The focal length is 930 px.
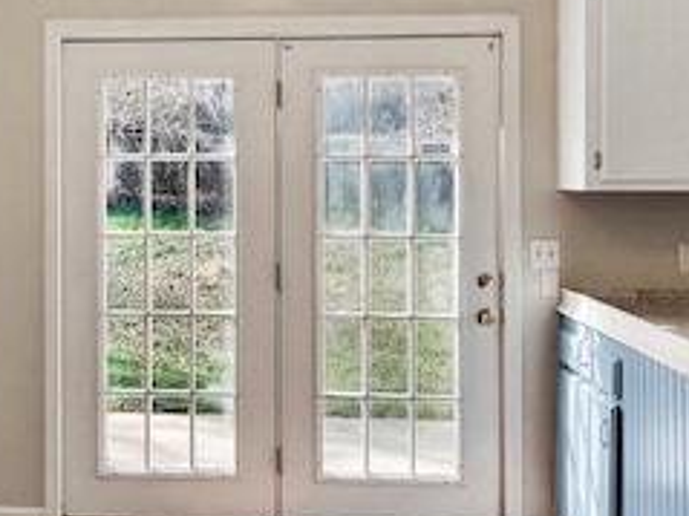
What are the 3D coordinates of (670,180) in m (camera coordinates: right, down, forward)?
(1.08, -0.27, 3.29)

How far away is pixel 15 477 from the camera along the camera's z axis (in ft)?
11.9

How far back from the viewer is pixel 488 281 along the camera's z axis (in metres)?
3.68

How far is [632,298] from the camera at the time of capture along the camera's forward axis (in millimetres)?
3615

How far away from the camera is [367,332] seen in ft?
12.1

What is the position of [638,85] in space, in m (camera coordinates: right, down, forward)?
(0.97, -0.59, 3.24)

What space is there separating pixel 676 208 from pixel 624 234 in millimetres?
204

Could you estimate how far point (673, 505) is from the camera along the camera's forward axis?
2573 millimetres

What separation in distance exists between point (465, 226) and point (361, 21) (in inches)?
34.6

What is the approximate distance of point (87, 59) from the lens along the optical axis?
3.54 m

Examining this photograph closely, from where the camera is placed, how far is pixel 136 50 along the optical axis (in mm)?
3548

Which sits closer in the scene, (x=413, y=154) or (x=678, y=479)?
(x=678, y=479)

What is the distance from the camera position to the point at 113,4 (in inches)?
139

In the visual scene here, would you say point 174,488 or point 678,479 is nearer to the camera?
point 678,479

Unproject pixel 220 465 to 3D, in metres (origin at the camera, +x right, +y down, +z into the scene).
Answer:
(-0.50, 0.81, 3.71)

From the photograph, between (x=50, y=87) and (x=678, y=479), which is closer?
(x=678, y=479)

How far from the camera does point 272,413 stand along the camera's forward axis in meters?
3.68

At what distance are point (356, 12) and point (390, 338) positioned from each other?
1263mm

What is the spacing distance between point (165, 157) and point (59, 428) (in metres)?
1.15

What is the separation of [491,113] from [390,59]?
44 cm

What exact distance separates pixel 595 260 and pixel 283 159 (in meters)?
1.23
